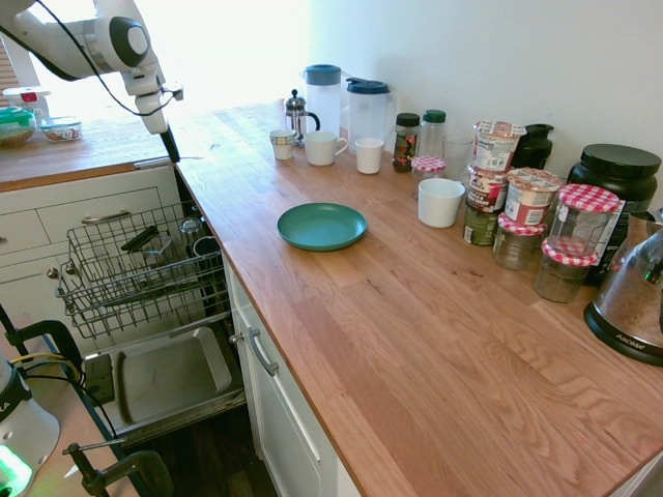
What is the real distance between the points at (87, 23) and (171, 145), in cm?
28.8
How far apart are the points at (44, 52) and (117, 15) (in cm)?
14.4
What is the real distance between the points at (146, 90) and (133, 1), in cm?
16.9
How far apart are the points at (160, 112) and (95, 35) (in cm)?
16.6
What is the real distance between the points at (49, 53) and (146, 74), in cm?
16.9
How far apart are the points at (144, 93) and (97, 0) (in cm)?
17.4
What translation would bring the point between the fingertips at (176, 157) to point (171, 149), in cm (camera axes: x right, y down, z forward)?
-0.2, -1.4, -2.8
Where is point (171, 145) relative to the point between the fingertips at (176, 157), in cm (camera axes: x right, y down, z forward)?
0.1, -2.2, -3.4
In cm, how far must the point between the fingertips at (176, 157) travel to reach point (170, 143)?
4.6
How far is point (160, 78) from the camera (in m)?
0.850
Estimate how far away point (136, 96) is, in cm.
81.5
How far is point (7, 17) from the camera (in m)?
0.584
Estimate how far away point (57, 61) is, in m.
0.723
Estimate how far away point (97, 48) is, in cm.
71.5
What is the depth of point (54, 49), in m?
0.711
